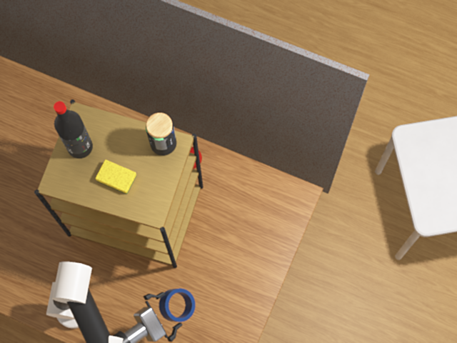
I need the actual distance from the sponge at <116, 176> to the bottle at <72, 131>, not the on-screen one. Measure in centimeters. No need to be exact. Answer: ~21 cm
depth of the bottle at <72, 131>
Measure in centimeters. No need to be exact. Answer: ~229 cm
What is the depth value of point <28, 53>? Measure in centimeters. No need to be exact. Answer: ~359 cm
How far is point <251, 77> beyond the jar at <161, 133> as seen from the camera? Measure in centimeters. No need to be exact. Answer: ~52 cm
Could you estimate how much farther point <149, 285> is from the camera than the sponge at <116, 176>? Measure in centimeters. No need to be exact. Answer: ~43 cm
